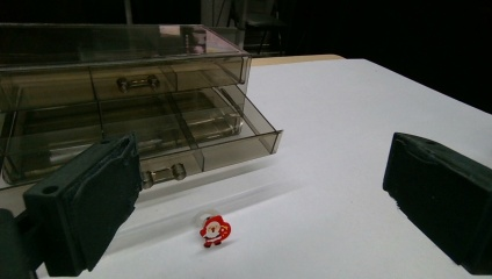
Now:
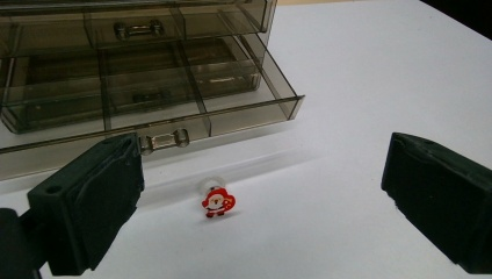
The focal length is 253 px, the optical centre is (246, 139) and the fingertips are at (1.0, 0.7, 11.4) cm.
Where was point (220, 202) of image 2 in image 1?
[217, 230]
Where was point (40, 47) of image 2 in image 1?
[42, 101]
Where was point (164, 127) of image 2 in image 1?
[162, 162]
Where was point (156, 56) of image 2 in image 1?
[146, 110]
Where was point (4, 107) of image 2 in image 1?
[5, 157]
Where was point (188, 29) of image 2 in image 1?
[179, 82]
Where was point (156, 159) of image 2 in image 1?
[152, 199]
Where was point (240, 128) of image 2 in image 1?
[229, 163]
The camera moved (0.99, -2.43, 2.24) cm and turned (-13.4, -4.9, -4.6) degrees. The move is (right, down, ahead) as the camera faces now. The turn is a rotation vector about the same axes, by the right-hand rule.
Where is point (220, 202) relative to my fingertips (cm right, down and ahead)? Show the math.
Match in image 1: (217, 230)
Lens distortion: small
With the camera's turn undone = (217, 230) rotated by (13.4, 4.9, 4.6) degrees = (235, 165)
Disparity in y = 165 − 202 = -37 px
Pixels from centre = 165 − 139 = 26 px
Depth = (focal length × move down − pixels from centre × move ahead) / disparity = (253 × (-2.43) − 26 × 2.24) / (-37) = (-614.79 − 58.24) / (-37) = -673.03 / (-37) = 18.2 cm
Right of the camera = (x − centre x) × depth / focal length = (220 − 246) × 18.2 / 253 = -1.9 cm
Down from the camera = (y − centre y) × depth / focal length = (202 − 139) × 18.2 / 253 = 4.5 cm
Offset = (right, down, depth) − fingertips = (-1.9, 4.5, 18.2) − (1.0, 0.7, 11.4) = (-2.9, 3.8, 6.8) cm
If I closed now, would that point be between the fingertips? no
